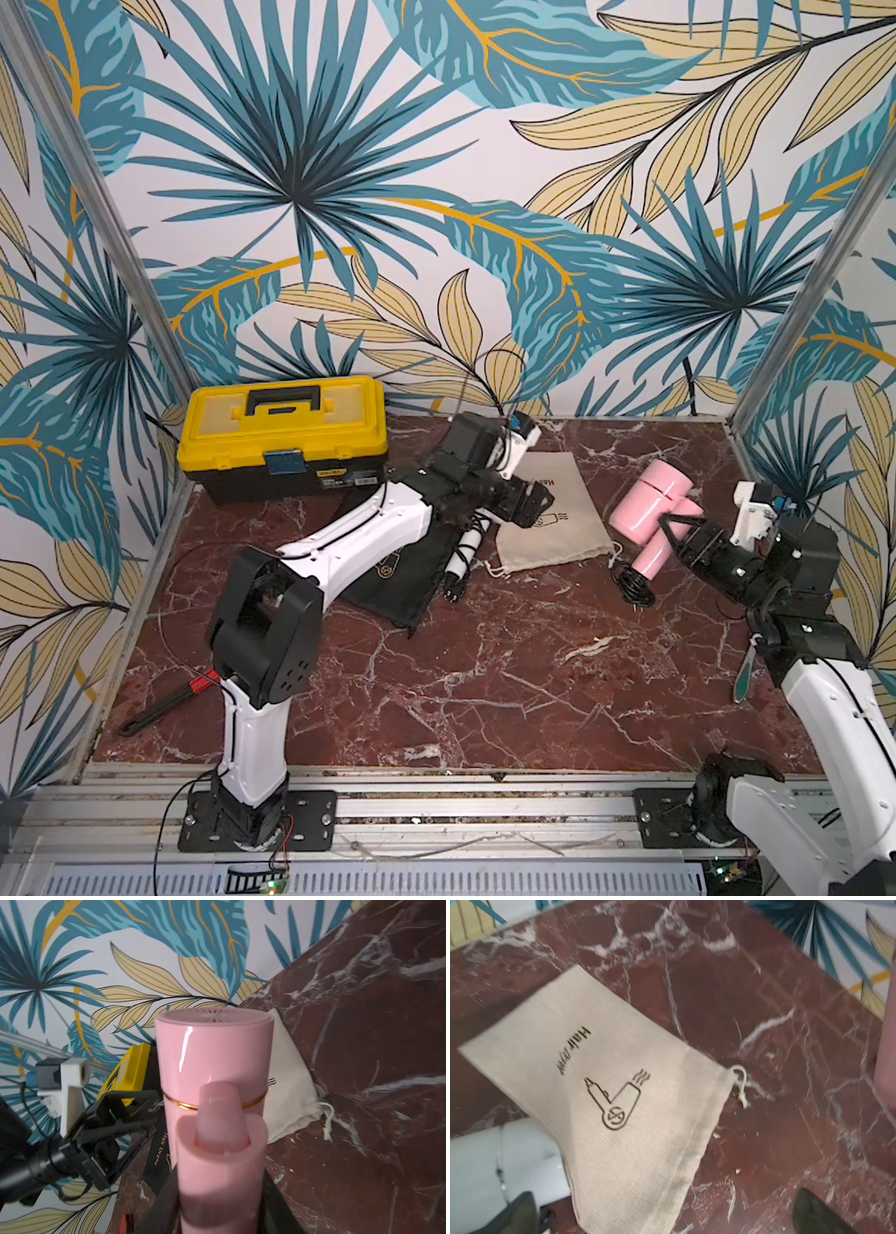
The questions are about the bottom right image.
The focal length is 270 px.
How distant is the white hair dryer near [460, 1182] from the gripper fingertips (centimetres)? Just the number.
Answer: 16.5
